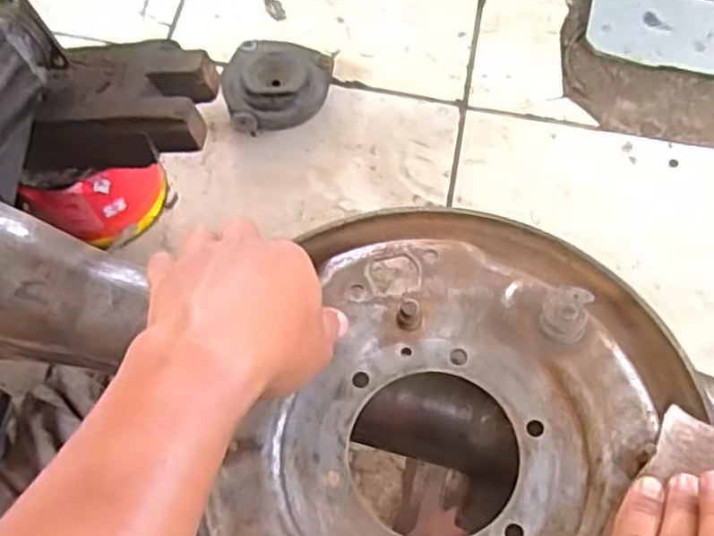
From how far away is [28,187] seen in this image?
2.323 feet

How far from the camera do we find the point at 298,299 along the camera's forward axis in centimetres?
31.3

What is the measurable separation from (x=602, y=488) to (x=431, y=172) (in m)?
0.570

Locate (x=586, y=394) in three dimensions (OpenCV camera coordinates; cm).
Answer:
(12.6, 7.0, 38.1)

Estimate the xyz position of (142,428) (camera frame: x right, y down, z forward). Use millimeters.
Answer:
(-77, 58, 250)

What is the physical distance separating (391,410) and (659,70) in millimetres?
739

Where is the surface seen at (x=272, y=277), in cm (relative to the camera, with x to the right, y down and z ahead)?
(-3.8, 0.5, 31.9)

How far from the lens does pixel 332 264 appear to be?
0.428 metres

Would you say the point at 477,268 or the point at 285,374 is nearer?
the point at 285,374

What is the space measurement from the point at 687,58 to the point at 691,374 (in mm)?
690

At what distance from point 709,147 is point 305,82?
20.34 inches

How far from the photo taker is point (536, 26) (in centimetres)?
97.3

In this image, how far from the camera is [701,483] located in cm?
34.0

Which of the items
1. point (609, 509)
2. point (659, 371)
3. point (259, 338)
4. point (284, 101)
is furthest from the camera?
point (284, 101)

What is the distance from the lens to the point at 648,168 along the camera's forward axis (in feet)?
2.887

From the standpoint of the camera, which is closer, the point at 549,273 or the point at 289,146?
the point at 549,273

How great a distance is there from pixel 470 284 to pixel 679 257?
52.3cm

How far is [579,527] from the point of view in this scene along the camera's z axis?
351 mm

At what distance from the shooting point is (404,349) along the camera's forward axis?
39.9 centimetres

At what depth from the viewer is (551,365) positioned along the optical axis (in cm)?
39.1

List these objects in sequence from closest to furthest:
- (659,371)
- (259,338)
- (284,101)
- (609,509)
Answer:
1. (259,338)
2. (609,509)
3. (659,371)
4. (284,101)

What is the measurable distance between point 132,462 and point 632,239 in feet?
2.392

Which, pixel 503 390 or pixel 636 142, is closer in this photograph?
pixel 503 390
